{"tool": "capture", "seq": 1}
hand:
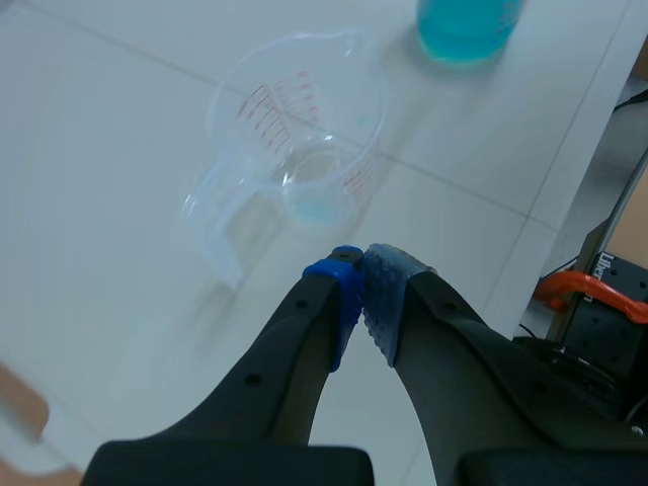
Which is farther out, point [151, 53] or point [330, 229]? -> Point [151, 53].
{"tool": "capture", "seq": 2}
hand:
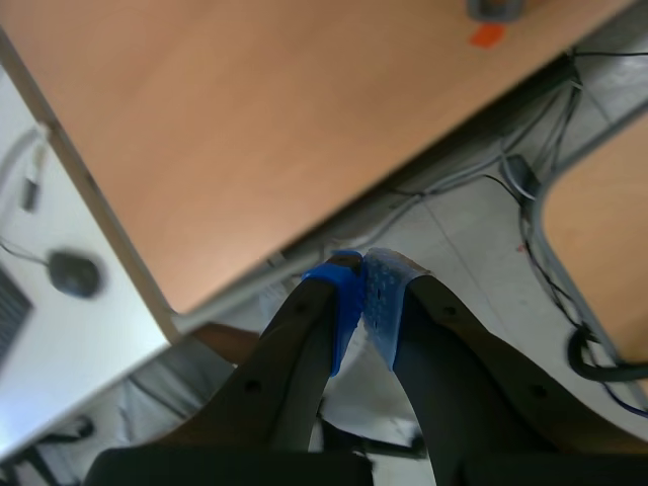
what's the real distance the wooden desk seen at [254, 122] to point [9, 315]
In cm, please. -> 55.4 cm.
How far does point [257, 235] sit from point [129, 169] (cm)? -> 20.5 cm.
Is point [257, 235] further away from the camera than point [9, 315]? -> No.
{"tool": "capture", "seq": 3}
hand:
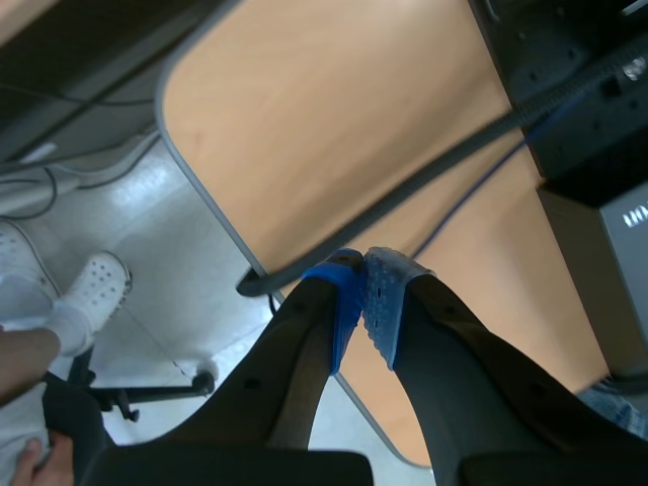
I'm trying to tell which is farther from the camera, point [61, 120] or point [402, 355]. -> Point [61, 120].
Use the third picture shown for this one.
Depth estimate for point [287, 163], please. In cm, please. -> 31.1 cm.
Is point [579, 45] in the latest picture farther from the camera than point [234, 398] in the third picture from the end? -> Yes.
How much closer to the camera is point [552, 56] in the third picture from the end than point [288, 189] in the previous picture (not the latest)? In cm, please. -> 14.8 cm.
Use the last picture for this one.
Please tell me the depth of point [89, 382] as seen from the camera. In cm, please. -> 108.0 cm.
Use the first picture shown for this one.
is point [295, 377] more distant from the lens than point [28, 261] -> No.
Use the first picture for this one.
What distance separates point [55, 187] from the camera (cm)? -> 30.8 cm.
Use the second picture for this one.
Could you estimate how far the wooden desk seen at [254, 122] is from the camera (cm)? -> 44.3 cm.
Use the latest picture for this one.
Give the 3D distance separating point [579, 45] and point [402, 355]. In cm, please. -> 30.3 cm.
